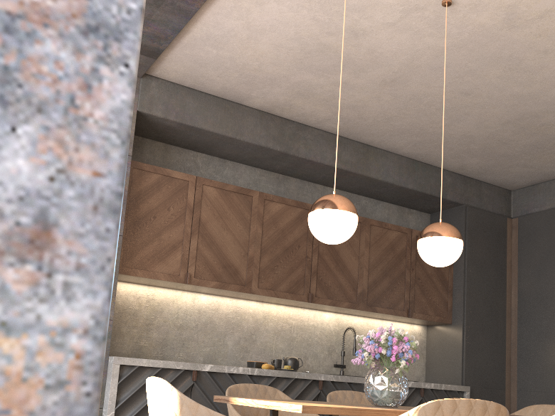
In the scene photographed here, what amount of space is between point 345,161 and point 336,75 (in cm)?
116

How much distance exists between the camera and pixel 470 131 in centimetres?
540

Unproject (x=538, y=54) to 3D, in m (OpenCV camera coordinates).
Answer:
(1.68, -0.98, 4.19)

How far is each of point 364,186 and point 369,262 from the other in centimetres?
76

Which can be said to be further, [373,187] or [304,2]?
[373,187]

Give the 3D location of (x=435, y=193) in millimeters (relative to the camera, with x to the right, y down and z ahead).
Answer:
(1538, -134, 6153)

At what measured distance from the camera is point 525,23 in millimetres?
3882

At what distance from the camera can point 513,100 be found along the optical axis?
4.81 metres

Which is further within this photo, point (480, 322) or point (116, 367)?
point (480, 322)

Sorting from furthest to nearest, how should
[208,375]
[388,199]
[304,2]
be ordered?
[388,199] → [208,375] → [304,2]

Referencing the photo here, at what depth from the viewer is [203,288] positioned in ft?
16.2

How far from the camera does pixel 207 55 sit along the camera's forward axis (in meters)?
4.51

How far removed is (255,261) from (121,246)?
3.80 ft

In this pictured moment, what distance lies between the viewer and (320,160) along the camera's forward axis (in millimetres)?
5508

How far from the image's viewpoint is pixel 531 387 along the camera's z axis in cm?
594

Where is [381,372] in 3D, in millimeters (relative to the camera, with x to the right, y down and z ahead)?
(489, 777, 2899)

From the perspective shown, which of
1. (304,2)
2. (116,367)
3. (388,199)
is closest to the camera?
(304,2)

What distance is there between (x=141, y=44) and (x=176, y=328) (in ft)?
7.12

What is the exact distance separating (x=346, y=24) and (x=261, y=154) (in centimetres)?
164

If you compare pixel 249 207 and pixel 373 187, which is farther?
pixel 373 187

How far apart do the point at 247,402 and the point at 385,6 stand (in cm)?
246

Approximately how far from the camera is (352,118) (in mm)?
5316

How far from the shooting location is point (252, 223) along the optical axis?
5.19m
